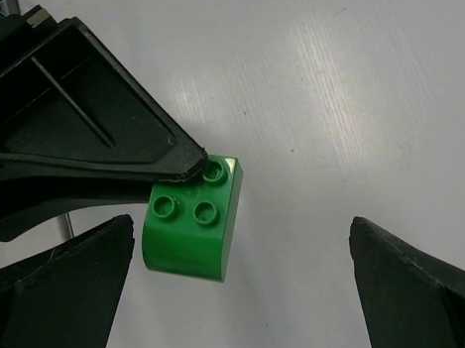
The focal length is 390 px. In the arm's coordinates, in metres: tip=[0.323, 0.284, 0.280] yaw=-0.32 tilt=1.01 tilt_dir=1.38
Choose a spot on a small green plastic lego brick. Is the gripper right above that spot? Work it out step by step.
Small green plastic lego brick: pixel (189, 222)
Spot straight below the gripper: (240, 224)
Gap right in the image ~ -0.018 m
Gap up in the image ~ 0.000 m
Image right, in the arm's axes = (cos(yaw), sin(yaw)) = (cos(-0.32), sin(-0.32)) = (0.949, -0.315)
Image up, in the arm's axes = (-sin(yaw), cos(yaw)) = (0.315, 0.949)
Move = gap right * image right + gap up * image up = -0.018 * (0.949, -0.315) + 0.000 * (0.315, 0.949) = (-0.017, 0.006) m
New position = tip + move = (0.323, 0.284) + (-0.017, 0.006) = (0.306, 0.290) m
Distance to move = sqrt((-0.017)**2 + 0.006**2) = 0.018 m
Lined up (within 0.02 m)? 0.018 < 0.02, so yes
